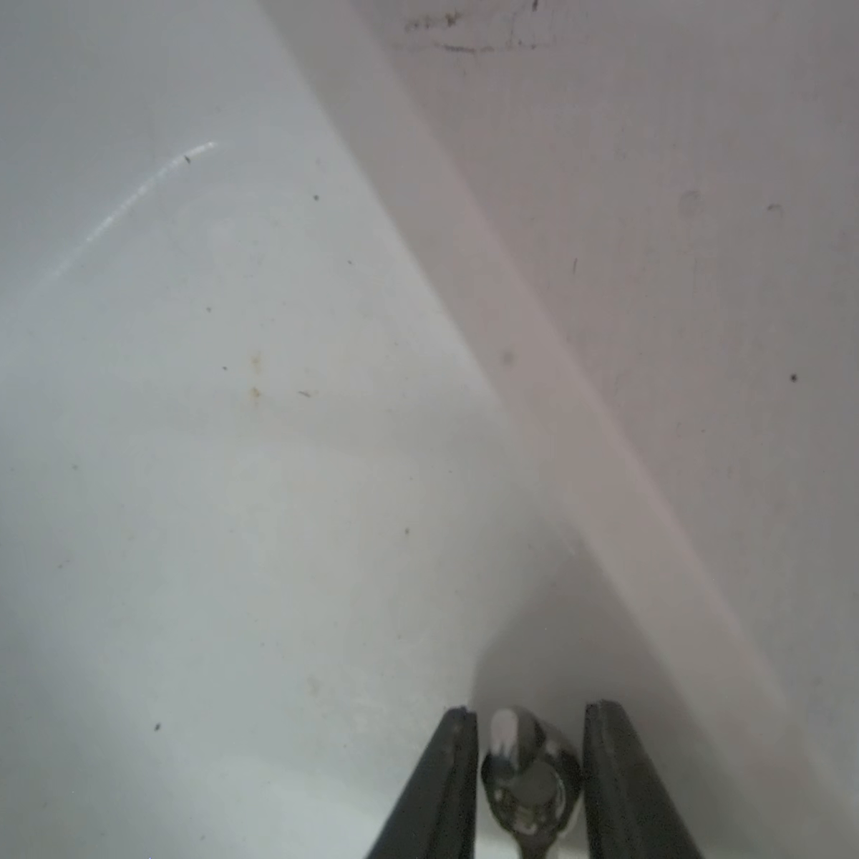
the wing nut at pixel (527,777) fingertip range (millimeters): 11
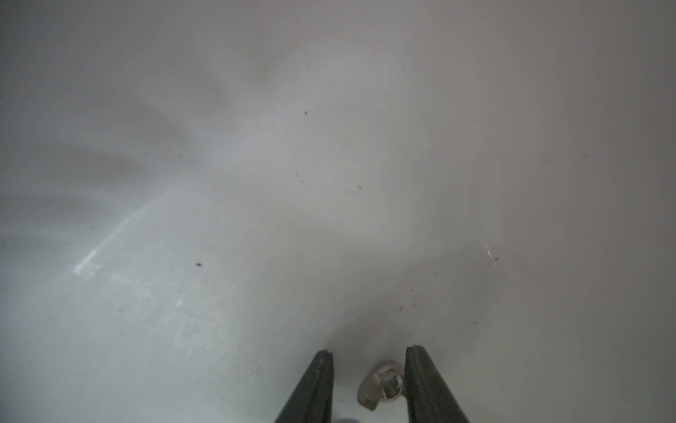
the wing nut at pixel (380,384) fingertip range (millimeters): 19
